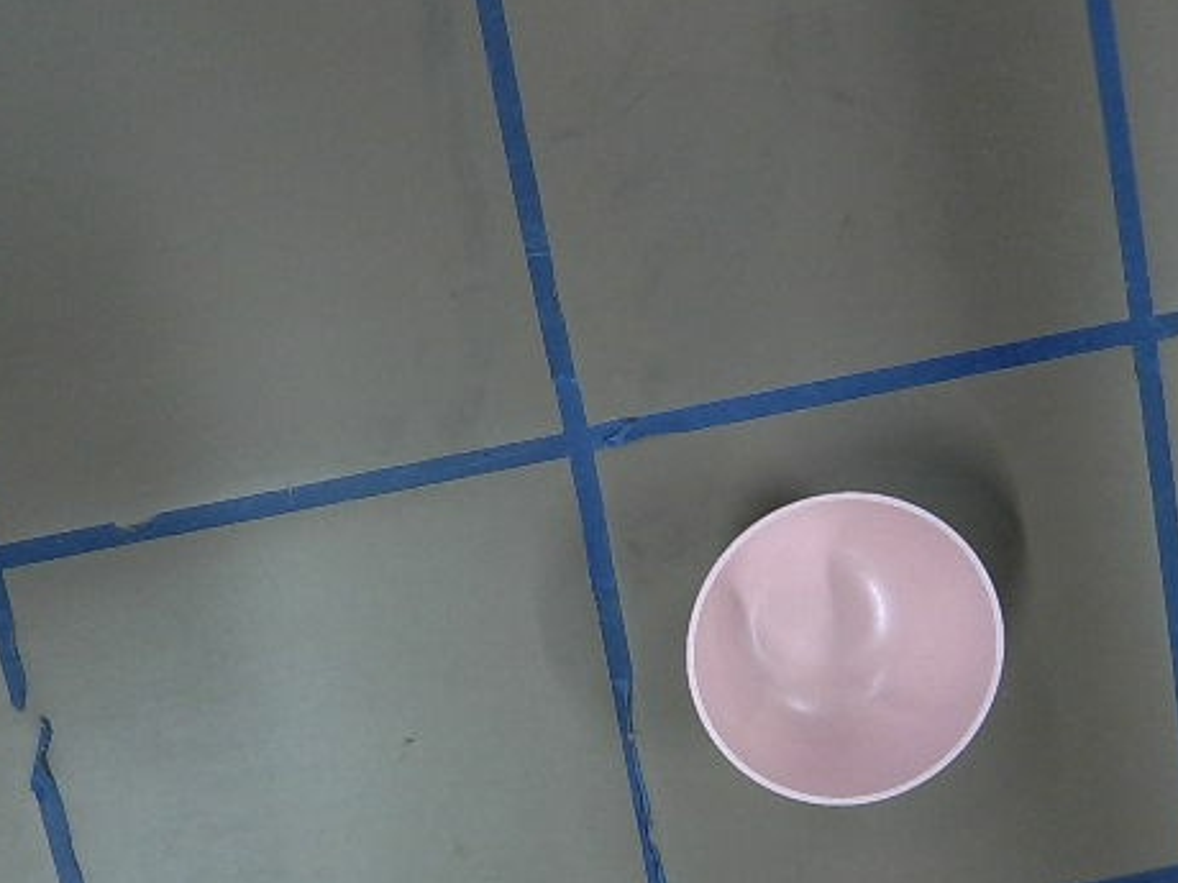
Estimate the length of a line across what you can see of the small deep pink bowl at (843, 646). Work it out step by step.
Physical size ≈ 11.9 cm
Edges: (846, 492), (846, 804)
Apparent size = 804 - 492 = 312 px
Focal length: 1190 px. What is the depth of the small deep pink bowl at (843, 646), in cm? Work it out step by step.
Distance from the camera = focal length · physical size / apparent size = 1190 · 11.9 / 312 = 45.4 cm
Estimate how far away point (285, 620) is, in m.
0.483
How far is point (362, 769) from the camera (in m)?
0.494
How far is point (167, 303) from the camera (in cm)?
46.3
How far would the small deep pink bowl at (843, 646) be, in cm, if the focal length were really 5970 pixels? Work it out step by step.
Distance from the camera = focal length · physical size / apparent size = 5970 · 11.9 / 312 = 227.7 cm
